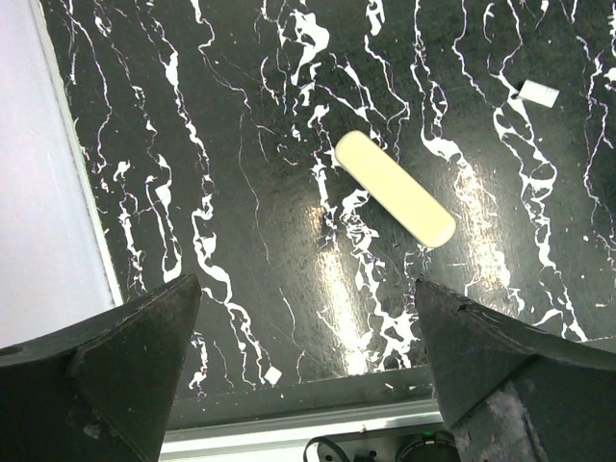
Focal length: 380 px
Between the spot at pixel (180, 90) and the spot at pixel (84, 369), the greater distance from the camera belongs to the spot at pixel (180, 90).
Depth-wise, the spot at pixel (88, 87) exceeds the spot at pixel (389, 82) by 4.7 centimetres.
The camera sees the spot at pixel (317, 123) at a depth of 31.2 centimetres.
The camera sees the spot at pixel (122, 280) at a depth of 36.2 centimetres.
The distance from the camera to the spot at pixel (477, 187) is 29.6 centimetres.
